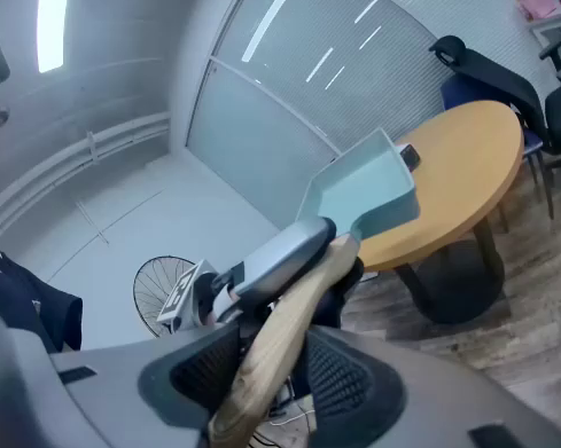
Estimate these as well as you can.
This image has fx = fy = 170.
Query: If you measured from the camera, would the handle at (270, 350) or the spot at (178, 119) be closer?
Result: the handle at (270, 350)
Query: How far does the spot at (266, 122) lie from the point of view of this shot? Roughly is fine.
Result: 1.4 meters
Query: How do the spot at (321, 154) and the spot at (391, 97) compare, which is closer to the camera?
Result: the spot at (391, 97)
